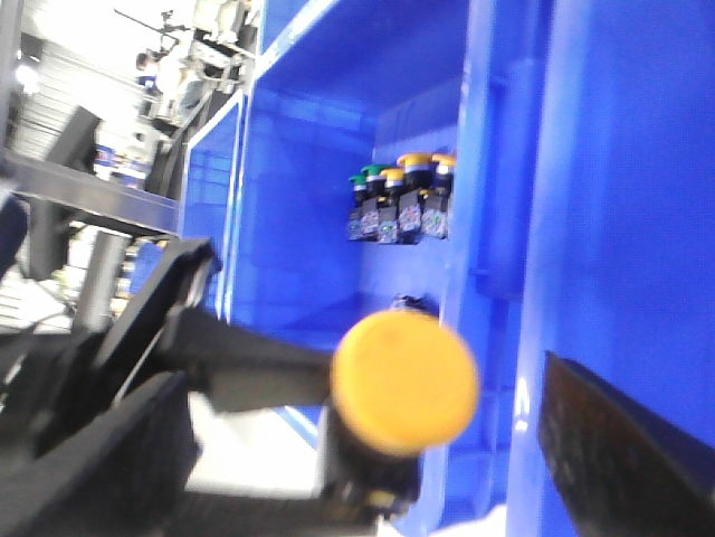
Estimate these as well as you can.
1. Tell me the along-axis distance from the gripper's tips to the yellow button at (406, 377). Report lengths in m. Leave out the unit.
0.02
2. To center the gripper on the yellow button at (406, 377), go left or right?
right
